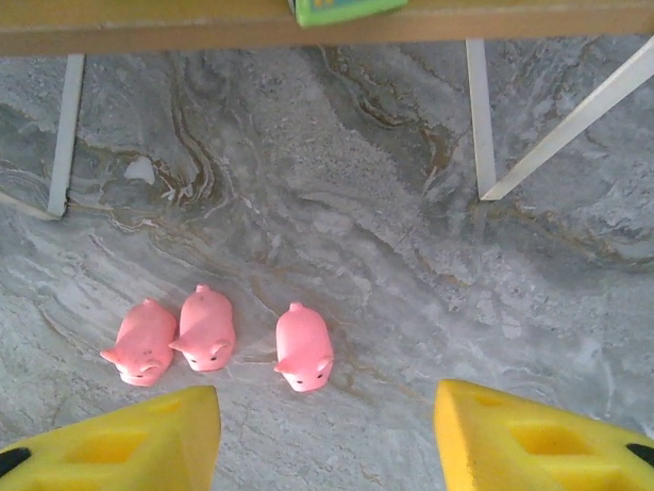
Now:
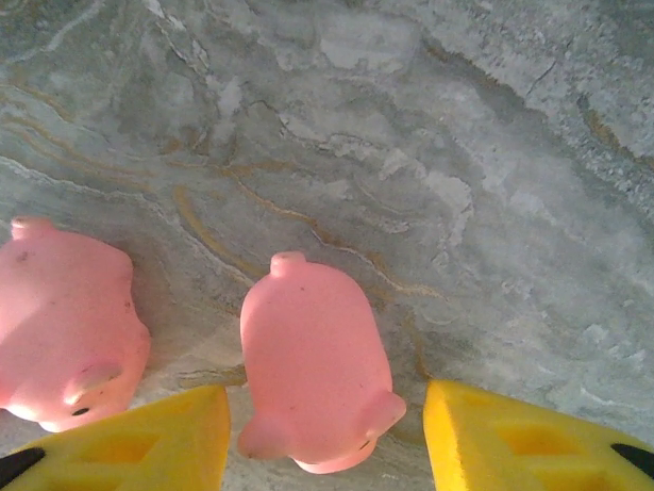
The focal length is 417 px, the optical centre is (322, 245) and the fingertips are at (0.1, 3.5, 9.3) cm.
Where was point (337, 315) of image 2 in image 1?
[313, 325]
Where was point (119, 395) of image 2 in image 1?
[225, 357]
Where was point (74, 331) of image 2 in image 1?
[216, 327]
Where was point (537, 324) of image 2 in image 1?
[397, 341]
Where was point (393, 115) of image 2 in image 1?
[341, 252]
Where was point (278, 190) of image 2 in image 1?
[293, 279]
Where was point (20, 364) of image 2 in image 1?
[195, 337]
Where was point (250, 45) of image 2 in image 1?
[285, 221]
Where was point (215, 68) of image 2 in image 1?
[271, 229]
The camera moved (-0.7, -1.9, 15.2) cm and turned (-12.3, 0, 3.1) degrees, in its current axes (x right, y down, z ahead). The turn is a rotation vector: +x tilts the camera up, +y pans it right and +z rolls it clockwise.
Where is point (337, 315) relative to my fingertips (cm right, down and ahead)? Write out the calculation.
Match in image 1: (313, 325)
Lens distortion: small
Without the rotation = (313, 325) rotated by (12.3, 0, -3.1) degrees = (315, 235)
Disparity in y = 235 − 315 = -80 px
Pixels from centre = 235 − 245 = -10 px
Depth = (focal length × move down − pixels from centre × move ahead) ÷ disparity = (417 × (-1.9) − (-10) × 15.2) ÷ (-80) = (-792.3 − (-152)) ÷ (-80) = -640.3 ÷ (-80) = 8.0 cm
Right of the camera = (x − centre x) × depth ÷ focal length = (337 − 322) × 8.0 ÷ 417 = 0.3 cm
Down from the camera = (y − centre y) × depth ÷ focal length = (315 − 245) × 8.0 ÷ 417 = 1.3 cm
Offset = (right, down, depth) − fingertips = (0.3, 1.3, 8.0) − (0.1, 3.5, 9.3) = (0.2, -2.2, -1.3) cm
Between the fingers? no
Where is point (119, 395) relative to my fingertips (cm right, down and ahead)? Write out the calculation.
Match in image 1: (225, 357)
Lens distortion: small
Without the rotation = (225, 357) rotated by (12.3, 0, -3.1) degrees = (232, 270)
Disparity in y = 270 − 395 = -125 px
Pixels from centre = 270 − 245 = 25 px
Depth = (focal length × move down − pixels from centre × move ahead) ÷ disparity = (417 × (-1.9) − 25 × 15.2) ÷ (-125) = (-792.3 − 380) ÷ (-125) = -1172.3 ÷ (-125) = 9.4 cm
Right of the camera = (x − centre x) × depth ÷ focal length = (119 − 322) × 9.4 ÷ 417 = -4.6 cm
Down from the camera = (y − centre y) × depth ÷ focal length = (395 − 245) × 9.4 ÷ 417 = 3.4 cm
Offset = (right, down, depth) − fingertips = (-4.6, 3.4, 9.4) − (0.1, 3.5, 9.3) = (-4.7, -0.1, 0.1) cm
Between the fingers? maybe
